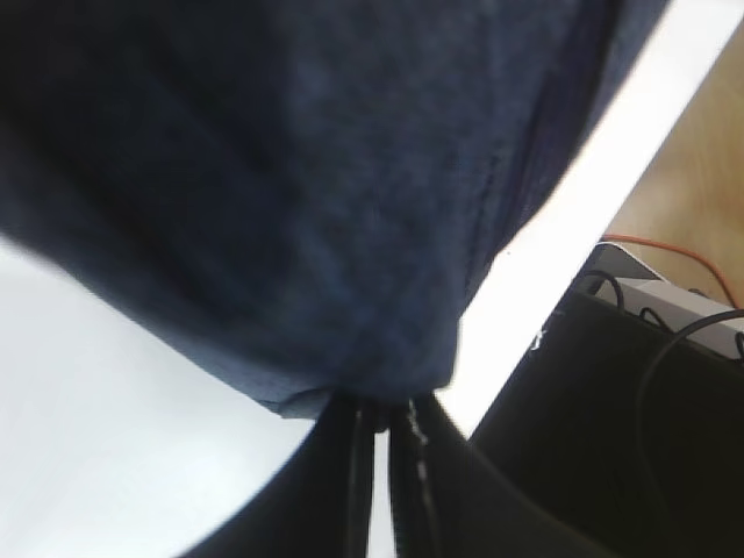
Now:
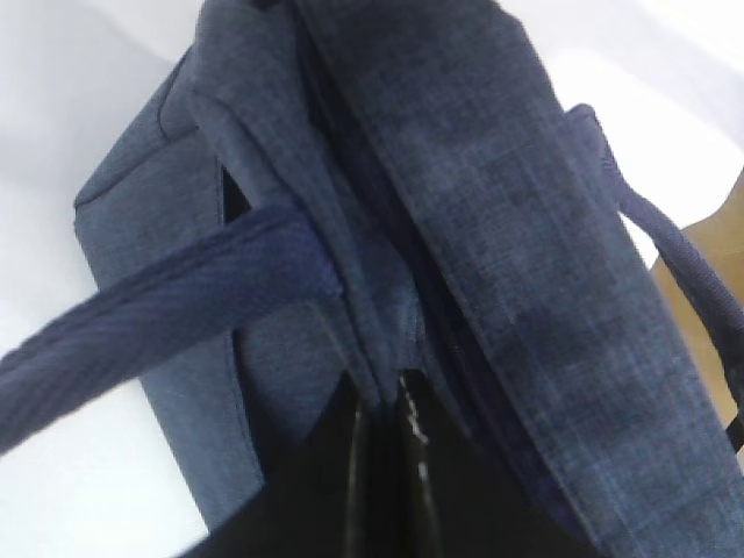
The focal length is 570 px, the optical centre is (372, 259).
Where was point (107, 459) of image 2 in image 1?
out of view
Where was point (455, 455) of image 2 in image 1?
on the gripper
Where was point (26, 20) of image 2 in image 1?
out of view
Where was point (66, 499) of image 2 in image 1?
out of view
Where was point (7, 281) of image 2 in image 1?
out of view
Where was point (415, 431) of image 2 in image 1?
on the gripper
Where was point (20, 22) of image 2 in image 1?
out of view
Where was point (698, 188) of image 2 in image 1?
out of view
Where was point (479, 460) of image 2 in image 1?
on the gripper
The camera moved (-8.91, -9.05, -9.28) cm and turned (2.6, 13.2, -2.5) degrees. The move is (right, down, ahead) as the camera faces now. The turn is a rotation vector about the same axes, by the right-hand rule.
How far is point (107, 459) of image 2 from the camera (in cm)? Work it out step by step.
Match in image 1: out of view, so can't triangulate
Depth by eye ≈ 26.6 cm
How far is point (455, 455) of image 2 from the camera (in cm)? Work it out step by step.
Match in image 1: it moves with the camera, so can't triangulate
Depth by eye ≈ 8.4 cm
